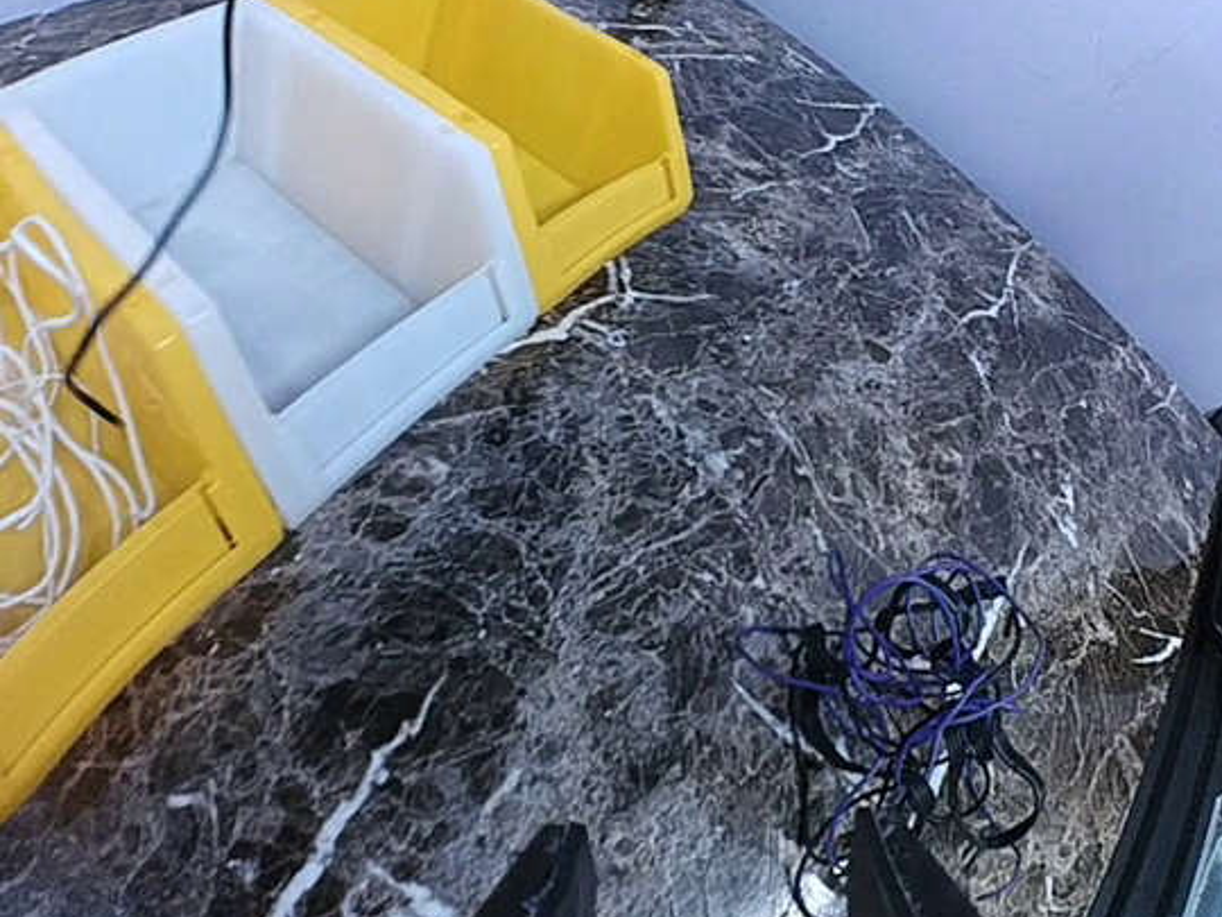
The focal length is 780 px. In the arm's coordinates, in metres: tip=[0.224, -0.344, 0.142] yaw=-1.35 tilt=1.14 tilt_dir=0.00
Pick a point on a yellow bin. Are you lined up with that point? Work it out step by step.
Yellow bin: at (575, 114)
Spot straight below the gripper: (525, 909)
Error right in the image ≈ -0.030 m (measured in the arm's xy plane; from this camera angle, the point appears right of the landing spot)
Error up in the image ≈ 0.323 m
Image right, in the arm's axes = (cos(yaw), sin(yaw)) = (cos(-1.35), sin(-1.35)) = (0.219, -0.976)
Image up, in the arm's axes = (-sin(yaw), cos(yaw)) = (0.976, 0.219)
Move = error right × image right + error up × image up = -0.030 × (0.219, -0.976) + 0.323 × (0.976, 0.219) = (0.309, 0.100) m
Target = tip + move = (0.224, -0.344) + (0.309, 0.100) = (0.533, -0.244) m
Distance to move = √(0.309² + 0.100²) = 0.325 m
Lined up (within 0.02 m)? 0.325 ≥ 0.02, so no
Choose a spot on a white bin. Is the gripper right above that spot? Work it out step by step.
White bin: at (345, 272)
Spot straight below the gripper: (525, 909)
Error right in the image ≈ -0.102 m
Error up in the image ≈ 0.215 m
Image right, in the arm's axes = (cos(yaw), sin(yaw)) = (cos(-1.35), sin(-1.35)) = (0.219, -0.976)
Image up, in the arm's axes = (-sin(yaw), cos(yaw)) = (0.976, 0.219)
Move = error right × image right + error up × image up = -0.102 × (0.219, -0.976) + 0.215 × (0.976, 0.219) = (0.188, 0.147) m
Target = tip + move = (0.224, -0.344) + (0.188, 0.147) = (0.412, -0.197) m
Distance to move = √(0.188² + 0.147²) = 0.239 m
Lined up (within 0.02 m)? 0.239 ≥ 0.02, so no
